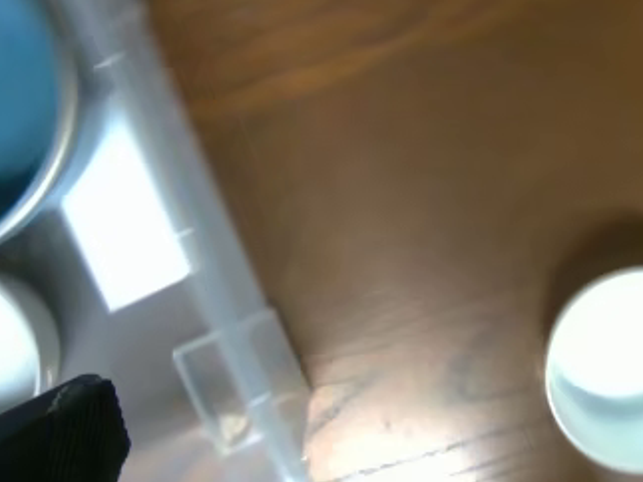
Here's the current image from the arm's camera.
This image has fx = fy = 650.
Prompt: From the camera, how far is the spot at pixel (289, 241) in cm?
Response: Looks like 42.3 cm.

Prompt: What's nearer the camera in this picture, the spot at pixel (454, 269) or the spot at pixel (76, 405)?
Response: I'd say the spot at pixel (76, 405).

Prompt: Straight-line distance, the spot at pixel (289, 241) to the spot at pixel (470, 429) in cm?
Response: Roughly 17.0 cm in a straight line.

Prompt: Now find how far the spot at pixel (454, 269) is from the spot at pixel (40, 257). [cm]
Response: About 26.3 cm apart.

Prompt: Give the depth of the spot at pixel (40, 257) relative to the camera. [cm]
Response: About 44.2 cm.

